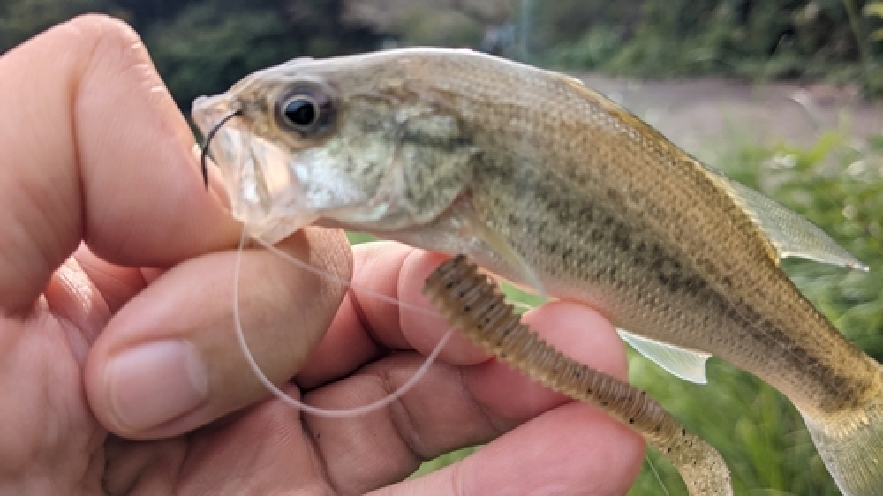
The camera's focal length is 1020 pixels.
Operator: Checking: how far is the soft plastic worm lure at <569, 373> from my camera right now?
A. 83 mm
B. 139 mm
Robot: B.
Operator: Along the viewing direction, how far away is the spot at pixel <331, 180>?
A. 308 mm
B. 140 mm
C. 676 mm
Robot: B.
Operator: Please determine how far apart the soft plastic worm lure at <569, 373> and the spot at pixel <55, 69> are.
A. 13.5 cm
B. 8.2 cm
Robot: B.
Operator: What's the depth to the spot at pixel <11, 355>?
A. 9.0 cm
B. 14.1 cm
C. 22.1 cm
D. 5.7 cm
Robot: B.
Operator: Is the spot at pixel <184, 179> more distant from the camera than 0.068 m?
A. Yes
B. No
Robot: A.
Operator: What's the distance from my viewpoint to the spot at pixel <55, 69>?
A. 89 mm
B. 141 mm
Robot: B.
